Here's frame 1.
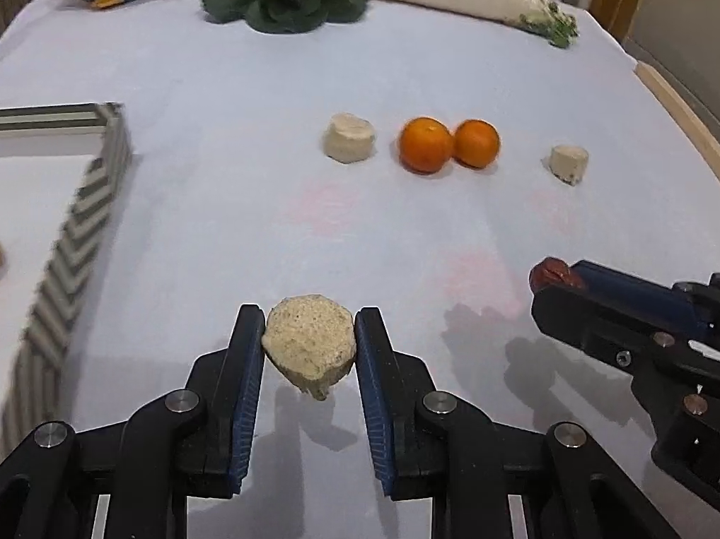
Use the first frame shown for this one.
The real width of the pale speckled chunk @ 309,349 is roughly 1.1 in.
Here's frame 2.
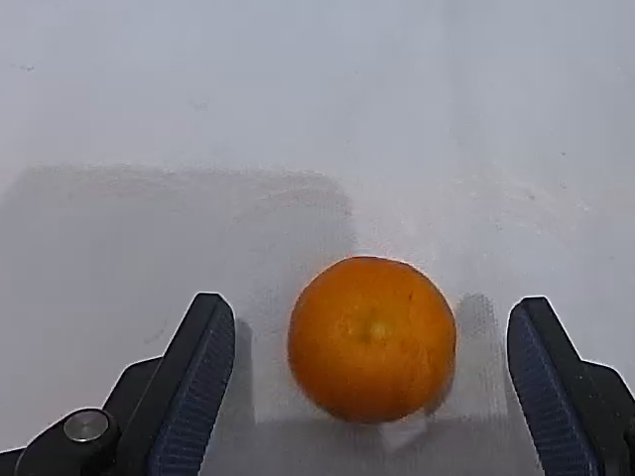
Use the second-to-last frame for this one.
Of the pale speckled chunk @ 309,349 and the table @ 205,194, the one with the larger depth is the table.
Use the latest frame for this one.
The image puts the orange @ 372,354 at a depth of 4.2 in.
